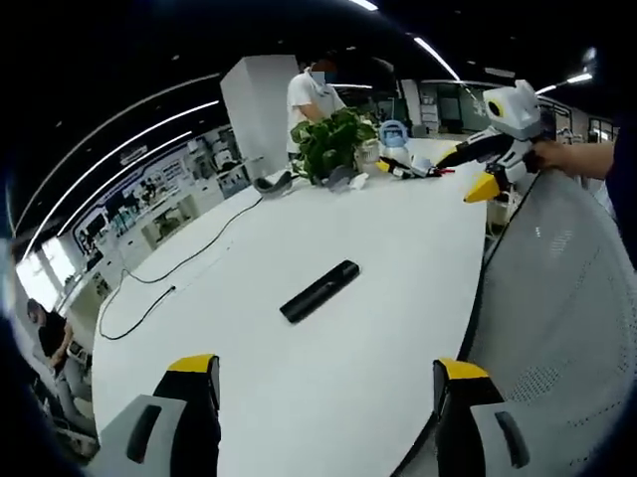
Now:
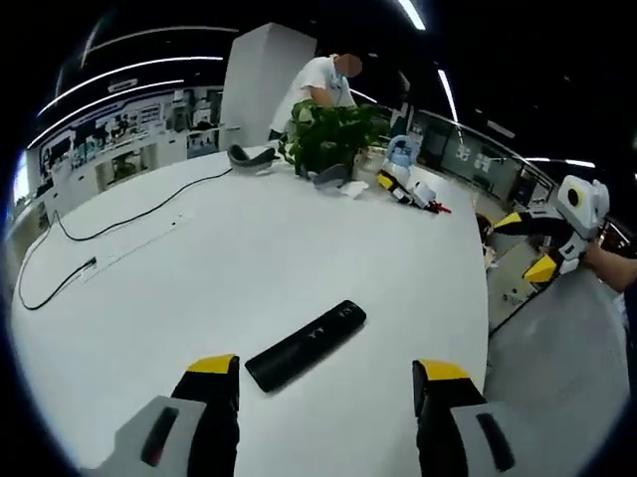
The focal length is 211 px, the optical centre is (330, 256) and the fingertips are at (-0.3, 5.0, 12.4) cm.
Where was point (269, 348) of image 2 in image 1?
[294, 298]
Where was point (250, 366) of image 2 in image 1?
[282, 308]
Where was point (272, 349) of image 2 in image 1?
[295, 298]
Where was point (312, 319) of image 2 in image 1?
[321, 276]
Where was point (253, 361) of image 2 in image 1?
[284, 306]
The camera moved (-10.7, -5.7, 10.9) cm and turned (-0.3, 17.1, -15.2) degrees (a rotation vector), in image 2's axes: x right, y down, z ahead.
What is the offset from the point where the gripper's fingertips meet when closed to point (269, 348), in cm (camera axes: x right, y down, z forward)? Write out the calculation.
Same point in image 1: (294, 298)
Lens distortion: too large to triangulate
Depth ~ 19.0 cm
Right of the camera ~ -6.1 cm
Down from the camera ~ 9.2 cm
From the fingertips = (right, down, depth) - fingertips = (-6.1, 9.2, 19.0) - (-0.3, 5.0, 12.4) = (-5.8, 4.2, 6.6) cm
Is that point where the fingertips would close? no
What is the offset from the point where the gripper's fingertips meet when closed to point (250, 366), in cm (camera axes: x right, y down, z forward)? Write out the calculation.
Same point in image 1: (282, 308)
Lens distortion: too large to triangulate
Depth ~ 16.7 cm
Right of the camera ~ -7.5 cm
Down from the camera ~ 10.2 cm
From the fingertips = (right, down, depth) - fingertips = (-7.5, 10.2, 16.7) - (-0.3, 5.0, 12.4) = (-7.2, 5.2, 4.3) cm
Is that point where the fingertips would close? no
